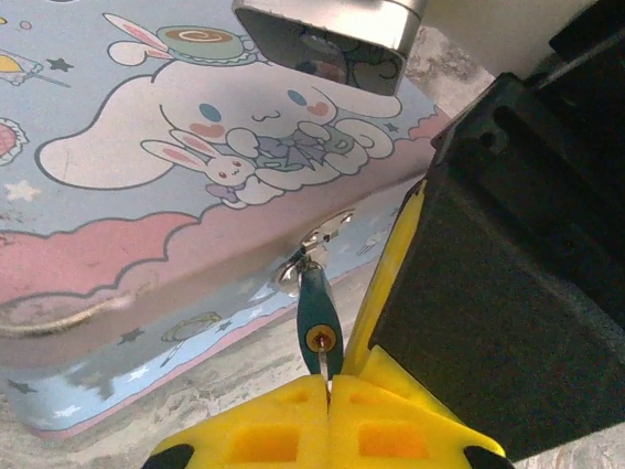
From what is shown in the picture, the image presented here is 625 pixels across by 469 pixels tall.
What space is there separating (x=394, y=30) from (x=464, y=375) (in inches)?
2.66

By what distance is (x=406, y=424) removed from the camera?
0.070 meters

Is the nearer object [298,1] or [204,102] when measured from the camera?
[298,1]

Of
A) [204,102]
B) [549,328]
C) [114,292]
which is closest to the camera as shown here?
[549,328]

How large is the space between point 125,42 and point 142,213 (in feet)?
0.263

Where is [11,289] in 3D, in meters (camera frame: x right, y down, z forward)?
(-0.064, 0.012, 0.092)

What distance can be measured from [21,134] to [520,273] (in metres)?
0.133

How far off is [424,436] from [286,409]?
0.93 inches

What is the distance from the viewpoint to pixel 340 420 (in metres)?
0.070

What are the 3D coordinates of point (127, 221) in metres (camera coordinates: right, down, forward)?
(-0.049, -0.003, 0.115)

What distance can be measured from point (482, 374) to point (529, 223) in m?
0.029

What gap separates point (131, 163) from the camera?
0.128 meters

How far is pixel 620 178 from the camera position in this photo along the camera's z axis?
7.3 centimetres

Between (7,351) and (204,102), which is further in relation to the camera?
(204,102)

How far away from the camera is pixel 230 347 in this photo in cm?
18.3

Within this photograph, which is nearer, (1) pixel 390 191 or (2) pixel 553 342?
(2) pixel 553 342

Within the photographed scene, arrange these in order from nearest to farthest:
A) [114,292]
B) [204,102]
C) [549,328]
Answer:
[549,328]
[114,292]
[204,102]

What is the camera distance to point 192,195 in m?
0.127

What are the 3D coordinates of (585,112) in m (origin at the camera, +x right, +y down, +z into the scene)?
(0.046, -0.020, 0.071)

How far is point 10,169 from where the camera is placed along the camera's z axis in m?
0.115

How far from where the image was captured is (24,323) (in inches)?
3.45

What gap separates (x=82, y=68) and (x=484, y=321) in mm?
146

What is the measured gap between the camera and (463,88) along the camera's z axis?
1.350ft
